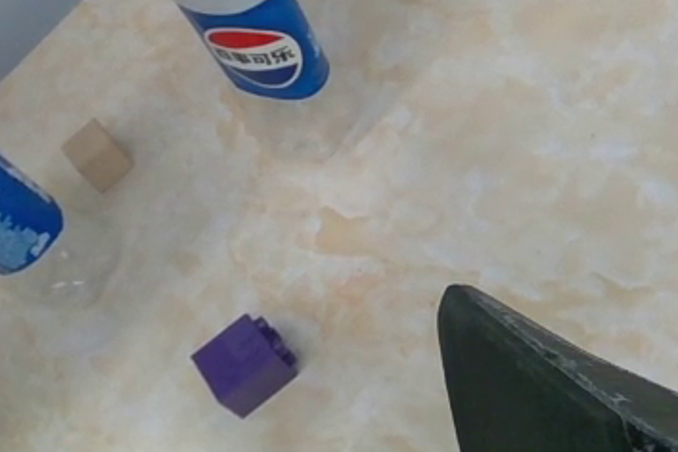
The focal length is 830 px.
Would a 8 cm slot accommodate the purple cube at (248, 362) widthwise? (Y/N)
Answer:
Y.
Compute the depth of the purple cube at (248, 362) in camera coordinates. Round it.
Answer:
Approximately 42 cm.
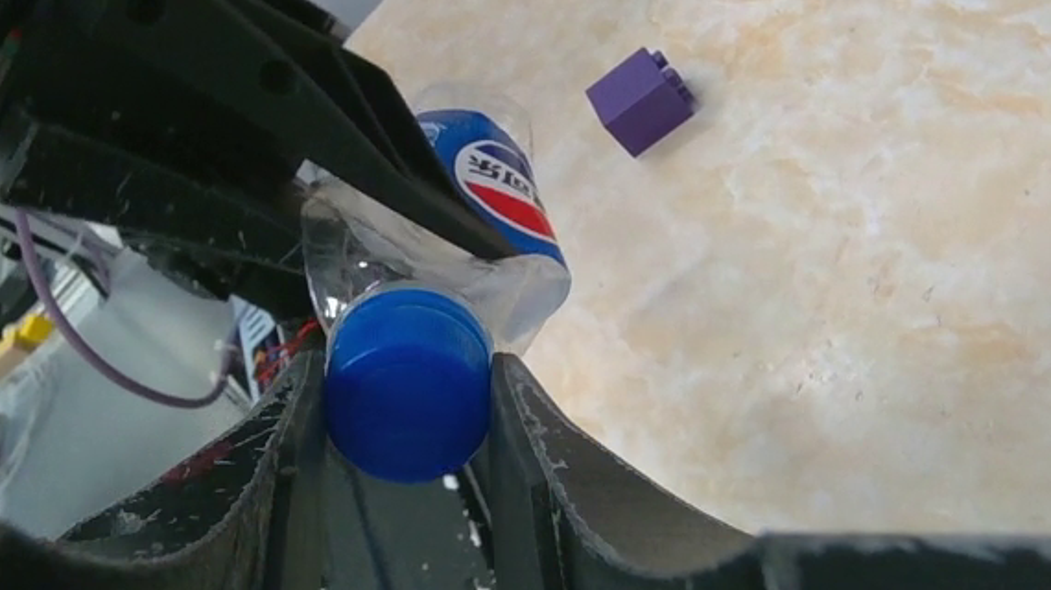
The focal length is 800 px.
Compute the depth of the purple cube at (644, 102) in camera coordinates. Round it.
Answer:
Approximately 40 cm.
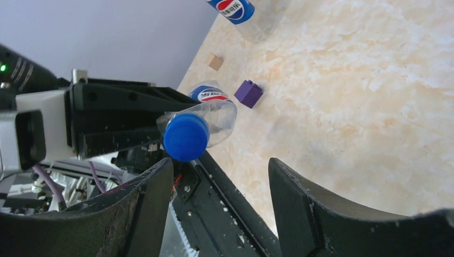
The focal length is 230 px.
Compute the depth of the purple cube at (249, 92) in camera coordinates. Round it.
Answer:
Approximately 43 cm.
